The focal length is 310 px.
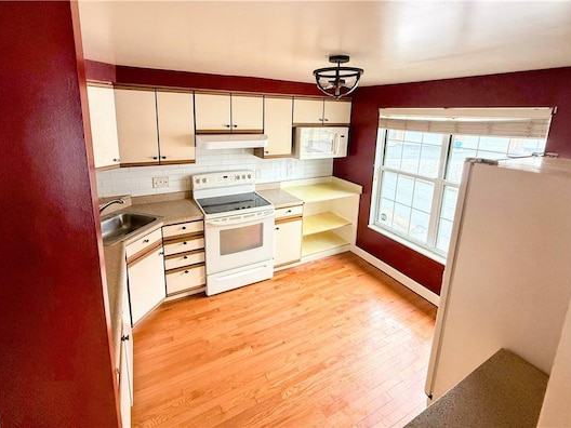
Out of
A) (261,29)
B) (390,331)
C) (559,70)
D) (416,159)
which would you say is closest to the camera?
(261,29)

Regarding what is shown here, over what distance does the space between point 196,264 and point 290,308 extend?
1.07 m

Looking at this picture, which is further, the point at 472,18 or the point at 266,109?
the point at 266,109

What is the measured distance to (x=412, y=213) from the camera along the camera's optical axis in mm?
3571

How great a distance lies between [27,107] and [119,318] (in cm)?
120

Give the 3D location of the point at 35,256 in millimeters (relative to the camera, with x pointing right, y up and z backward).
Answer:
(-506, -87, -635)

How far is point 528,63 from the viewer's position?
201 centimetres

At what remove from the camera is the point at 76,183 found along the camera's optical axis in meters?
0.67

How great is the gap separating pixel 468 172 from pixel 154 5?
1457mm

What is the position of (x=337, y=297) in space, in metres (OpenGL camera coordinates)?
(0.57, -0.91, -3.37)

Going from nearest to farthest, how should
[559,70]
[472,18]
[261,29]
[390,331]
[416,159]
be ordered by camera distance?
[472,18] → [261,29] → [559,70] → [390,331] → [416,159]

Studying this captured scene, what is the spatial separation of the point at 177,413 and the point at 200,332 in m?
0.80

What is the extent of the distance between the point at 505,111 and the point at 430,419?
2.35 m

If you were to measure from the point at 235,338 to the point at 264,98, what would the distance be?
2.46m

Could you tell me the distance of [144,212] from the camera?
3077 mm

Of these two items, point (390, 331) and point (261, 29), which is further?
point (390, 331)

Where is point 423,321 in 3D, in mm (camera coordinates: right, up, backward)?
(1341, -1046, -2992)

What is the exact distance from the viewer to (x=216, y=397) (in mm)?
2191

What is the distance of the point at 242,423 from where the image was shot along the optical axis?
201cm

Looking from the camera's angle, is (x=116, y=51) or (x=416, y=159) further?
(x=416, y=159)

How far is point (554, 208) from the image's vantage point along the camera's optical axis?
1.11 m

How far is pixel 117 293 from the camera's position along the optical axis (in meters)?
1.70

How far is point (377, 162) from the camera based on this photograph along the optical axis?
3.82m
